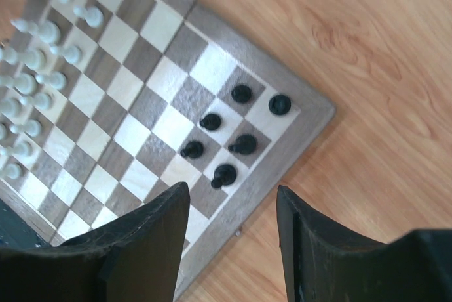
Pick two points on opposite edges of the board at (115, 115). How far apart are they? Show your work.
True size ≈ 28.4 cm
Opposite edges: (12, 38), (248, 215)
Apparent size = √((248 - 12)² + (215 - 38)²) = 295 px
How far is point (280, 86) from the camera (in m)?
0.222
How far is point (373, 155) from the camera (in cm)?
23.9
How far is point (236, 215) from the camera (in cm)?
24.8
